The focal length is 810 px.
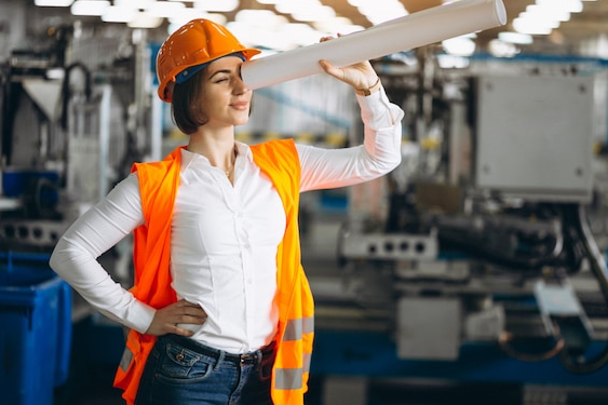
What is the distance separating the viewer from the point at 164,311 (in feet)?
5.65

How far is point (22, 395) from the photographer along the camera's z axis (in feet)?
9.26

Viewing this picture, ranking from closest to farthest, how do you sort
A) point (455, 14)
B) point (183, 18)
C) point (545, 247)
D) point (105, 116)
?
1. point (455, 14)
2. point (545, 247)
3. point (105, 116)
4. point (183, 18)

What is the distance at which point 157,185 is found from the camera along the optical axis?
1.69m

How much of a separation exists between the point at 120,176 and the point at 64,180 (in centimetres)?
57

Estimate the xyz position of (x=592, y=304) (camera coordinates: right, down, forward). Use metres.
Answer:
(2.20, 0.77, 6.14)

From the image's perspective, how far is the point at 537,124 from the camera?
3.81 meters

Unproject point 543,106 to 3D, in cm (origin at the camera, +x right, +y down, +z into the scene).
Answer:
(113, -45, 381)

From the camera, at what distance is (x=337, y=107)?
47.3 ft

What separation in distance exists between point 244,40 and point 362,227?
471 inches

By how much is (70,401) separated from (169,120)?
831cm

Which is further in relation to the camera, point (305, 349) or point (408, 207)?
point (408, 207)

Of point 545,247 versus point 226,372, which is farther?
point 545,247

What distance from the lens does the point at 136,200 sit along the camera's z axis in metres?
1.70

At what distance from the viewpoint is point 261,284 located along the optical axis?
5.64 ft

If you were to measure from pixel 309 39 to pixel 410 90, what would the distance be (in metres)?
13.8

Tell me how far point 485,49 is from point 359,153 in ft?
50.5

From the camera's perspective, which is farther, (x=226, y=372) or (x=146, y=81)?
(x=146, y=81)

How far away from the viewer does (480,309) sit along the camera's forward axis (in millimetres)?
4089

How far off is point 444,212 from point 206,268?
272 centimetres

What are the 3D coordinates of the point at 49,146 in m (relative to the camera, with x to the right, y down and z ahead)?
(-1.41, -0.31, 4.49)

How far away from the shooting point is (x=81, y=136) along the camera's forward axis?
5.46 meters

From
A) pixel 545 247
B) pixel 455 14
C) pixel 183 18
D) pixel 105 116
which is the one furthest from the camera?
pixel 183 18
